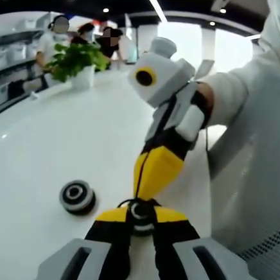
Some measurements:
Q: Please report the distance between the lens and the wheel seen at (x=143, y=220).
1) 7 centimetres
2) 11 centimetres
3) 5 centimetres
A: 2
Q: How far does the spot at pixel (x=53, y=131) lie from the point of view of this shot?
1) 48 centimetres
2) 18 centimetres
3) 29 centimetres
4) 80 centimetres
A: 3
Q: So how far away from us is the spot at pixel (x=176, y=42) in this picture?
1) 1273 centimetres
2) 209 centimetres
3) 697 centimetres
4) 381 centimetres
A: 4
Q: quick check: the spot at pixel (x=36, y=222) or the spot at pixel (x=215, y=145) closer to cam?
1) the spot at pixel (x=215, y=145)
2) the spot at pixel (x=36, y=222)
A: 2
Q: Tell me which of the spot at pixel (x=47, y=213) and the spot at pixel (x=231, y=47) is more distant from the lens.
1) the spot at pixel (x=231, y=47)
2) the spot at pixel (x=47, y=213)
A: 1
Q: Please report the distance between the lens and the spot at pixel (x=205, y=91).
1) 16 centimetres
2) 10 centimetres
A: 1
Q: How far is the spot at pixel (x=36, y=222) from the wheel seen at (x=143, y=220)?
1) 13 centimetres
2) 28 centimetres
A: 1
